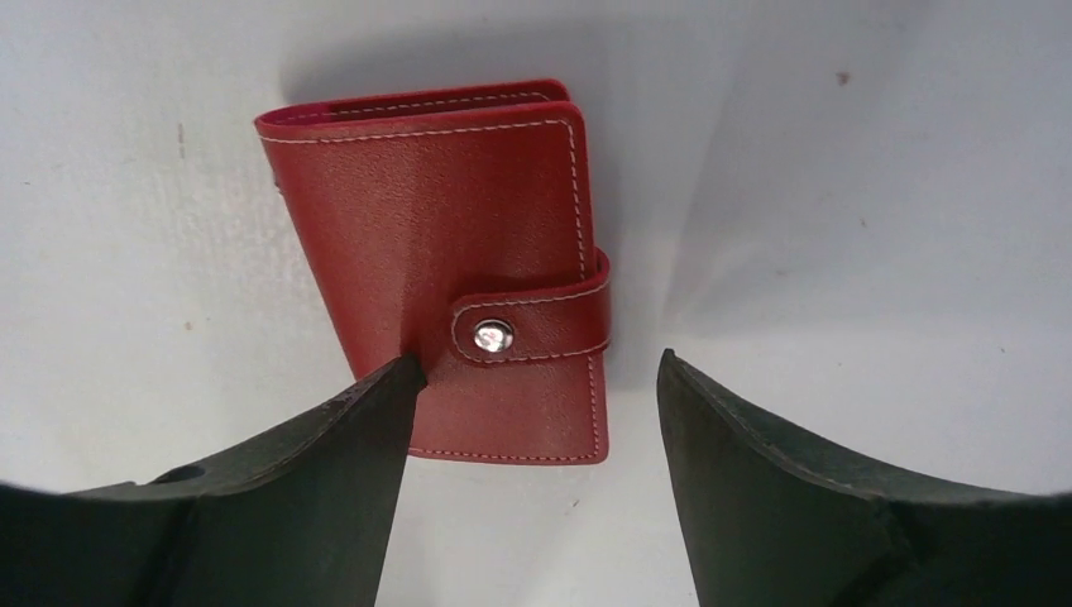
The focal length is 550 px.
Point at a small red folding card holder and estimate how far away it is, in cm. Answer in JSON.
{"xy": [434, 177], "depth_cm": 11.7}
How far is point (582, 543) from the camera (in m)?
0.224
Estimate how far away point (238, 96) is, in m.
0.134
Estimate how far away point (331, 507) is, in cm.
8.5
